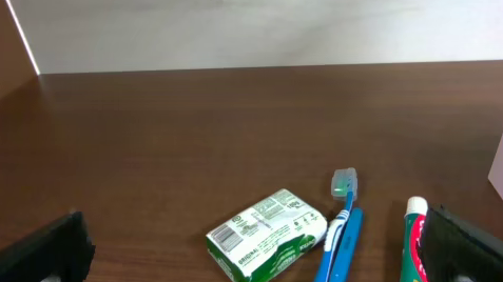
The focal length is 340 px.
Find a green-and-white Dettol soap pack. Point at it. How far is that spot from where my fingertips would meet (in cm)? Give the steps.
Where the fingertips would meet: pixel (255, 227), depth ≈ 9.5 cm
Green-and-white Dettol soap pack: pixel (260, 241), depth ≈ 25.6 cm
Forward = object depth - fingertip depth = 25.6 - 9.5 = 16.1 cm
Right of the fingertips ≈ 0.3 cm
Down from the fingertips ≈ 6.7 cm
Straight-line distance = √(forward² + right² + down²) = √(16.1² + 0.3² + 6.7²) = 17.4 cm
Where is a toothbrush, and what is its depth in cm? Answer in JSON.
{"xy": [345, 179], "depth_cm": 33.3}
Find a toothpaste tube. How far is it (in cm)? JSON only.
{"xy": [412, 278], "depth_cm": 23.9}
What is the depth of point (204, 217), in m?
0.328
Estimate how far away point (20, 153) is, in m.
0.455
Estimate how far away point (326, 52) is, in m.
0.610
